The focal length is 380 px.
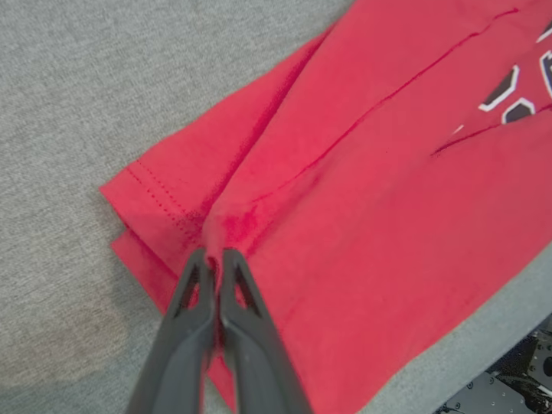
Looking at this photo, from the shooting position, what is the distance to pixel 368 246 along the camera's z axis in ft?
0.558

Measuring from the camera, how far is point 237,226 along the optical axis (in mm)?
142

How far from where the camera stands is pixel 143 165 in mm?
138

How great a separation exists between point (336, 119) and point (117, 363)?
5.23 inches

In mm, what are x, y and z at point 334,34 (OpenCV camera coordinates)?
(24, -74, 170)

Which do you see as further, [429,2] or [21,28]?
[429,2]

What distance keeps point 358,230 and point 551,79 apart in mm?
148

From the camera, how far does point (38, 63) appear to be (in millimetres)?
132

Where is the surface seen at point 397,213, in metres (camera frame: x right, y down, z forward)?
(0.054, 0.003, 0.177)

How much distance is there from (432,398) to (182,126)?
17.8 centimetres

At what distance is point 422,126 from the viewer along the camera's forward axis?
18.0cm

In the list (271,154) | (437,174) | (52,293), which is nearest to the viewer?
(52,293)

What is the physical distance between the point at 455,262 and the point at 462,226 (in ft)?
0.056

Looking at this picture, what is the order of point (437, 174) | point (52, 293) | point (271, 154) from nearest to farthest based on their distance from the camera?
point (52, 293)
point (271, 154)
point (437, 174)

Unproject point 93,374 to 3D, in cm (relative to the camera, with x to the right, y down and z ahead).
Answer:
(-6.8, 6.2, 12.8)

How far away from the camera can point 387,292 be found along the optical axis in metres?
0.172

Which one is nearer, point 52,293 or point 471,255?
point 52,293

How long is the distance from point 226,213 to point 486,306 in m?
0.152

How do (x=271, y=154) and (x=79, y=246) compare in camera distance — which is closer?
(x=79, y=246)

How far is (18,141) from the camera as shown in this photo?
126 millimetres

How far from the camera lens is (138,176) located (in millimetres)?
136

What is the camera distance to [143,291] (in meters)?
0.137

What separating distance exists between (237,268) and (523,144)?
18.0 cm
